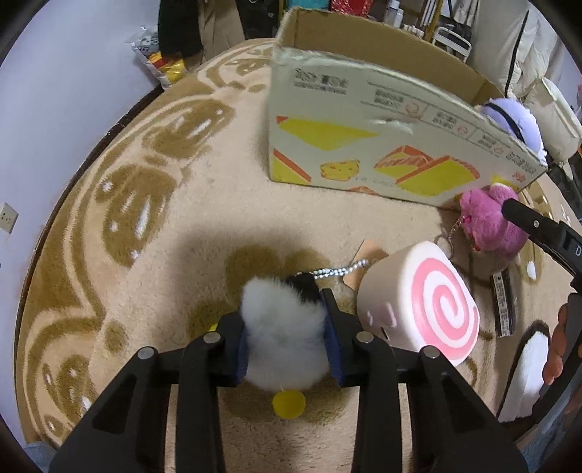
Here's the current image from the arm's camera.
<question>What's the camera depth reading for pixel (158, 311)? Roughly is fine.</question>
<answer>Roughly 0.13 m</answer>
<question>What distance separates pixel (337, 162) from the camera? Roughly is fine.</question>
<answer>Roughly 0.15 m</answer>
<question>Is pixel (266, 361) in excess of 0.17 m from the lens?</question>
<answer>No</answer>
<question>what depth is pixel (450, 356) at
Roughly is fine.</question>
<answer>Roughly 0.08 m</answer>
